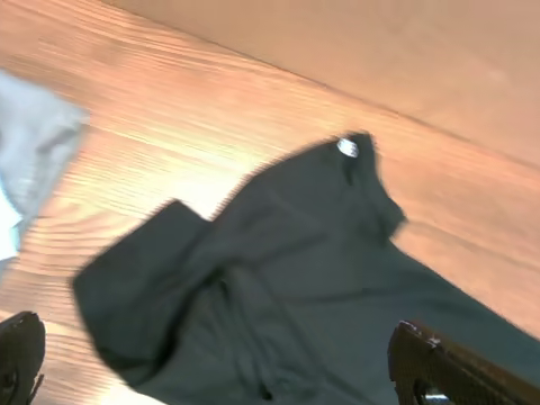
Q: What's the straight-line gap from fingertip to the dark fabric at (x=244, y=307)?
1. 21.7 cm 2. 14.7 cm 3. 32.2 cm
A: 3
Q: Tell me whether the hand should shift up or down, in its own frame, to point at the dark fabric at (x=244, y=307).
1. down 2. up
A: 1
